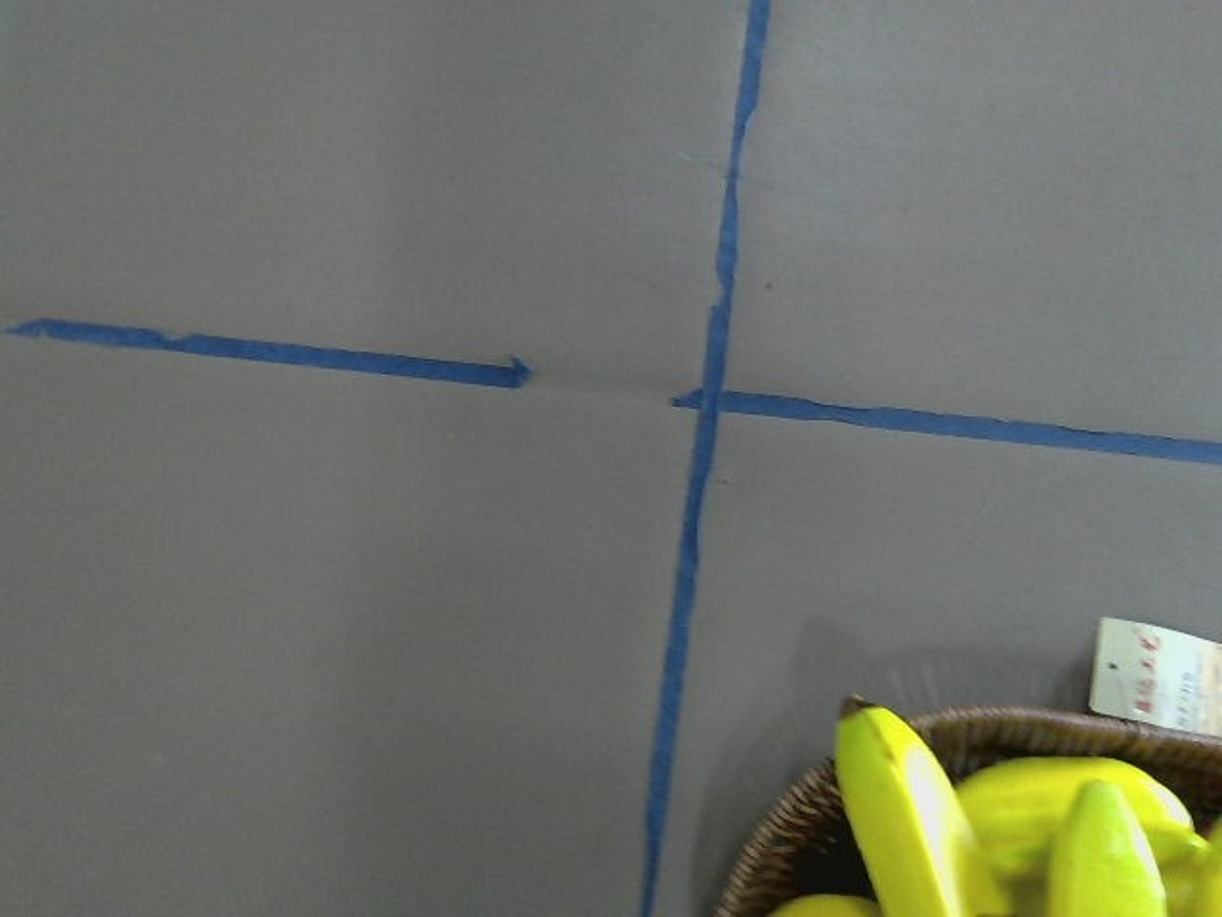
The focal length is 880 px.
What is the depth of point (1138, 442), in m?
0.400
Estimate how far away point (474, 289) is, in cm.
42.6
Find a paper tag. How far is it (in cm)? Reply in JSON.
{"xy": [1156, 673], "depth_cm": 37.8}
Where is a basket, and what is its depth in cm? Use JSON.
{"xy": [799, 851], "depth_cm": 36.1}
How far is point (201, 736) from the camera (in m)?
0.410
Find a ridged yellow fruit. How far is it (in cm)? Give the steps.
Location: (919, 845)
Opposite edges: (859, 847), (958, 796)
Apparent span = sqrt((958 - 859)^2 + (847 - 796)^2) = 111 px
True span ≈ 4.0 cm
Depth = focal length * true span / apparent span = 880 * 4.0 / 111 = 31.7 cm
